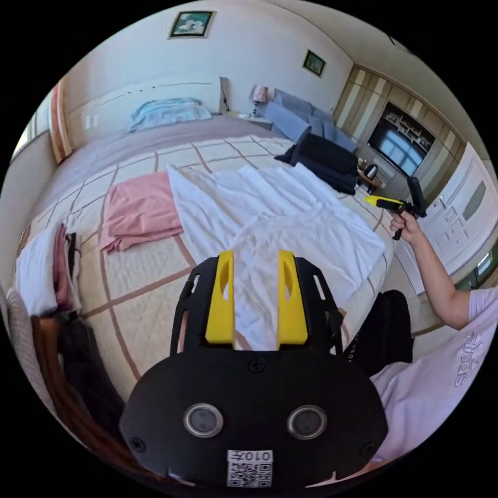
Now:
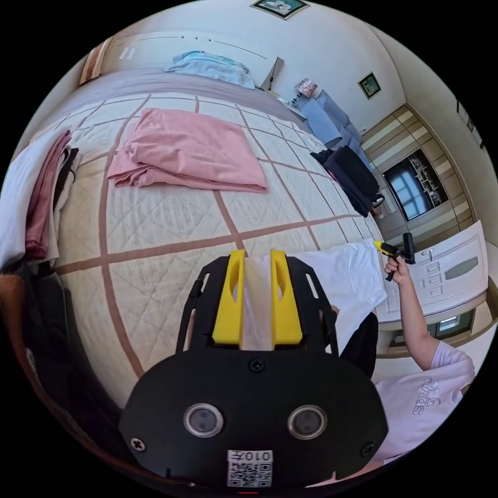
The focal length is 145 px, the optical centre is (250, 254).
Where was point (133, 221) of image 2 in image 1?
[123, 275]
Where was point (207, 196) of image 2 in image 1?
[169, 242]
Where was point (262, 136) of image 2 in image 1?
[218, 164]
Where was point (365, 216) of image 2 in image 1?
[352, 193]
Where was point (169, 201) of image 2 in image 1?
[143, 255]
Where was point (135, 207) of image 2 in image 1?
[122, 265]
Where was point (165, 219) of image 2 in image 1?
[142, 269]
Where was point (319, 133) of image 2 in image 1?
[290, 132]
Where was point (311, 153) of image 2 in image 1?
[275, 157]
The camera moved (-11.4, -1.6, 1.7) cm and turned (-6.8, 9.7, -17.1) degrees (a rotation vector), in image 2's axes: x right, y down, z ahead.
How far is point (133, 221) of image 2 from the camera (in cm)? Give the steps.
Match in image 1: (123, 275)
Lens distortion: too large to triangulate
Depth: about 14.1 cm
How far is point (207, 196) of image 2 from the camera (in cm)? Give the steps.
Match in image 1: (169, 242)
Lens distortion: too large to triangulate
Depth: about 20.3 cm
